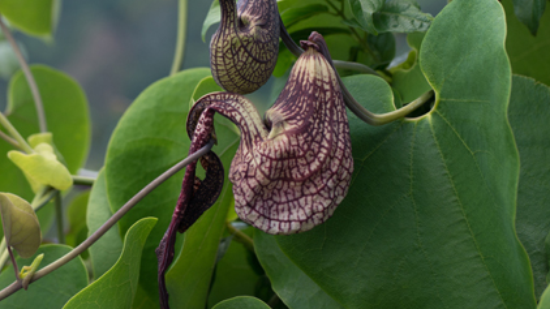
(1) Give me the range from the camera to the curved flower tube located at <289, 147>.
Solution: about 19.4 cm
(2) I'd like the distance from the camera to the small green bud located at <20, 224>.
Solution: about 21.9 cm
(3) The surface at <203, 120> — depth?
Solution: about 20.3 cm
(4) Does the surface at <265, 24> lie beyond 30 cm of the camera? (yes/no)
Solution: no
